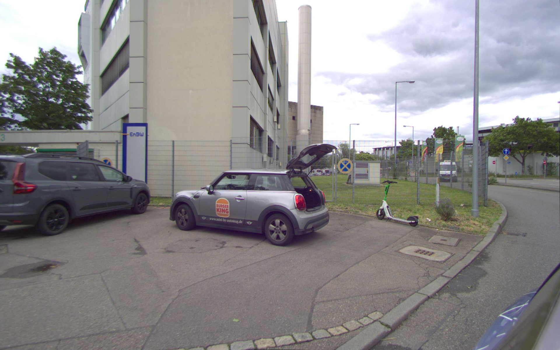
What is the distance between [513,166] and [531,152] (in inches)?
155

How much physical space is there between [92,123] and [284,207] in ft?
72.2

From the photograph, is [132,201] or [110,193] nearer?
[110,193]

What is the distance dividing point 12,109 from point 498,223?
124 ft

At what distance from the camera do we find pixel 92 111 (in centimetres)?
2187

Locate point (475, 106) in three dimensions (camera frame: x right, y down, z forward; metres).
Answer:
(6.04, -1.90, 8.77)

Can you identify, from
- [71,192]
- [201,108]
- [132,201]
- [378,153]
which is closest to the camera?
[71,192]

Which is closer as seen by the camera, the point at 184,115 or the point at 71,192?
the point at 71,192

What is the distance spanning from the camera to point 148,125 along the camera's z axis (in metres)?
14.1

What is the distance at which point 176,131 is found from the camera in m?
14.0

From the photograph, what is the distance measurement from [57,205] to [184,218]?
2.58m

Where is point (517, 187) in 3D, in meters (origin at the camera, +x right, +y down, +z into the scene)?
(18.04, 1.12, 21.67)

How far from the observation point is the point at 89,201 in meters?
6.89

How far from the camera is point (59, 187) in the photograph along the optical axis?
20.1 feet

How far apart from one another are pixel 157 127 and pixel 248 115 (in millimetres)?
4537

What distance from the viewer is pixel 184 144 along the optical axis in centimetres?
1396

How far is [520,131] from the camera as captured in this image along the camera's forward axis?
166 feet

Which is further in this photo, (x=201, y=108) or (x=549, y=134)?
(x=549, y=134)

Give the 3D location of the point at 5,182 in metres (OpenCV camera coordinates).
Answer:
(-5.07, 0.20, 5.43)

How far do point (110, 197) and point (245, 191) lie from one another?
4097 mm

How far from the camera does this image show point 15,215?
534 cm

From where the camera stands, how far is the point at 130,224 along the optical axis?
7187 millimetres

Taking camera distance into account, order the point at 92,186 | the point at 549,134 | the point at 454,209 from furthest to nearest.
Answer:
1. the point at 549,134
2. the point at 454,209
3. the point at 92,186
